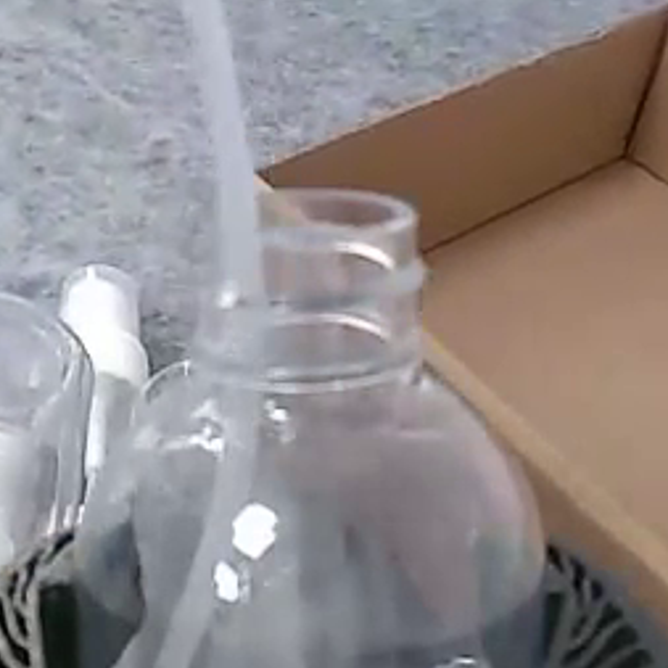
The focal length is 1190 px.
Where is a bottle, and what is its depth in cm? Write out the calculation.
Pixel: (312, 547)
Edges: (77, 568), (542, 568)
Size in the image = 542 − 77 = 465 px
Actual size ≈ 4.3 cm
Depth = focal length × actual size ÷ size in the image = 1190 × 4.3 ÷ 465 = 11.0 cm
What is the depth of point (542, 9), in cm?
46.0
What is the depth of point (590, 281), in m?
0.33
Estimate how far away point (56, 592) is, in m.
0.11
